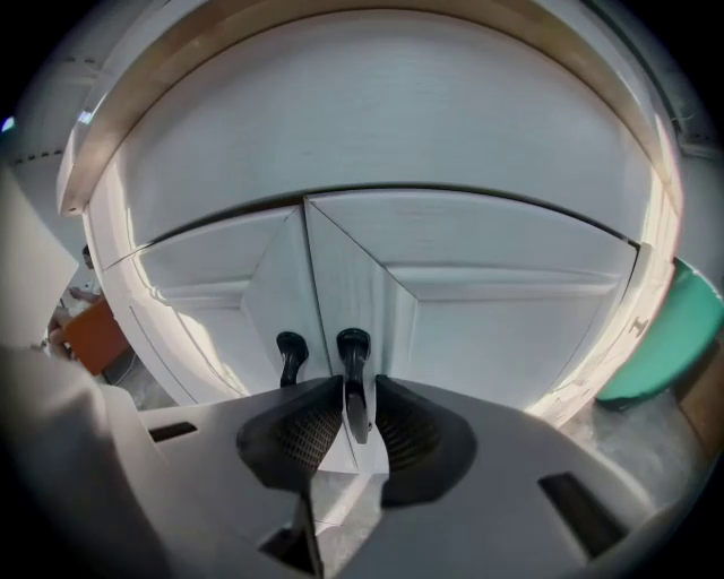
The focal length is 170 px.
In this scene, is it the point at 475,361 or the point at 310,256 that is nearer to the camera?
the point at 310,256

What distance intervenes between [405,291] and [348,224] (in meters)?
0.04

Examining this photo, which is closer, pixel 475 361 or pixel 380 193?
pixel 380 193

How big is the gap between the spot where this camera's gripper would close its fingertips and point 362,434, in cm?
5.9

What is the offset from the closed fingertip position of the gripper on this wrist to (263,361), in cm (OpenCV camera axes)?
(-6.5, -0.2, 0.2)

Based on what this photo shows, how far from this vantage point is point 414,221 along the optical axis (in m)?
0.07

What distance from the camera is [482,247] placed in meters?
0.07

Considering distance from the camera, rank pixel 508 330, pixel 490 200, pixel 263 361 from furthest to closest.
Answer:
pixel 263 361 → pixel 508 330 → pixel 490 200

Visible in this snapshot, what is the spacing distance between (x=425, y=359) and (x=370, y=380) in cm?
3.9

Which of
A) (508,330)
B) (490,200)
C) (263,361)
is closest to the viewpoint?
(490,200)

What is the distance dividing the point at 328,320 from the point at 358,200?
6.0 cm

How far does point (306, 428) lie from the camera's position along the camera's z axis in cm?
6.6

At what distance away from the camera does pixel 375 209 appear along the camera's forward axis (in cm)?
7.1

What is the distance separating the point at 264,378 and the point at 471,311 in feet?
0.50

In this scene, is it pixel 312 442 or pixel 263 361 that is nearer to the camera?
pixel 312 442

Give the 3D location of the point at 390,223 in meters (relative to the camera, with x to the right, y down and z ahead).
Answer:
(0.012, -0.028, 0.068)

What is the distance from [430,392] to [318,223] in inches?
3.69

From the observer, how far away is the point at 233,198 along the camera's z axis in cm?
6.2

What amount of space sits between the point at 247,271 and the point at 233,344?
6.5cm

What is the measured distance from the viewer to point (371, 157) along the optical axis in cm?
6.1

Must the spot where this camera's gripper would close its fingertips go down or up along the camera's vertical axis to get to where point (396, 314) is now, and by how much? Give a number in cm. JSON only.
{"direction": "up", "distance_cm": 4.1}

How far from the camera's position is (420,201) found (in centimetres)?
6.8

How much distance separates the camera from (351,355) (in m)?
0.09

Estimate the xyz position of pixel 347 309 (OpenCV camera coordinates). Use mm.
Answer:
(-7, 9, 84)

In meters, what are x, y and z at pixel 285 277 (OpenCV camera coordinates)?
(-0.037, -0.006, 0.079)

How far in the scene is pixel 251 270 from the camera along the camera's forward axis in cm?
7.9

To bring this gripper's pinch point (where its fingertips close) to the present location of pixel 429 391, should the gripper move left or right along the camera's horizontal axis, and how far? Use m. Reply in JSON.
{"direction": "right", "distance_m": 0.040}
